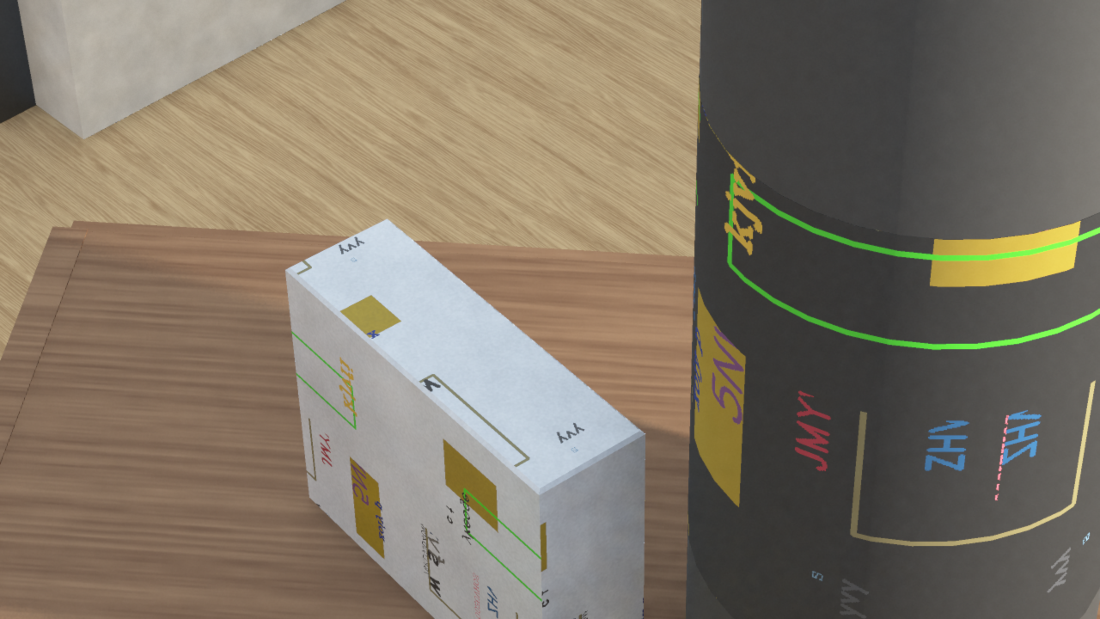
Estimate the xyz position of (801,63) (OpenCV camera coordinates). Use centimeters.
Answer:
(4.2, -4.1, 44.7)

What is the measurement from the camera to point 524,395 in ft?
1.810

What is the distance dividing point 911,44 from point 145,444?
0.901 feet

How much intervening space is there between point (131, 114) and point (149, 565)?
2315 millimetres

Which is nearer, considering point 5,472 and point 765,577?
point 765,577

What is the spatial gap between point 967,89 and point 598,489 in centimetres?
14.1

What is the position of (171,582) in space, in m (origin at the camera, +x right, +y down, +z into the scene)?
(-0.086, 0.062, 0.612)

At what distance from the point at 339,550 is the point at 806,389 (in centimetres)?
16.5

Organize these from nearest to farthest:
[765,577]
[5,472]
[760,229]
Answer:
[760,229] → [765,577] → [5,472]

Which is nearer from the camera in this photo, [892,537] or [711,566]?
[892,537]

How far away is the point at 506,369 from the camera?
1.831 ft

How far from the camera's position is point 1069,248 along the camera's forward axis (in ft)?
1.523

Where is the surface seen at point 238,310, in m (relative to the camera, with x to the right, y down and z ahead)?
(-0.079, 0.000, 0.682)

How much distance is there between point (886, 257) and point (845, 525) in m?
0.068

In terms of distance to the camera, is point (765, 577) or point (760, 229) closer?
point (760, 229)

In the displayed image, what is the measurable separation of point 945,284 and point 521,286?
236 millimetres

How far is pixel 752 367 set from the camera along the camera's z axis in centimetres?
50.0

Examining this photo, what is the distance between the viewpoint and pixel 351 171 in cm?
280.7

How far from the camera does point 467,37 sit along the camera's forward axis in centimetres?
298.5

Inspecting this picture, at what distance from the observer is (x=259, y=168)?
9.229 feet

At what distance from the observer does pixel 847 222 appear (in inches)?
18.17

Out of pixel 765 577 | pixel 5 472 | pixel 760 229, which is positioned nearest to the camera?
pixel 760 229

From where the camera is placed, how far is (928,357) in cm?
47.6
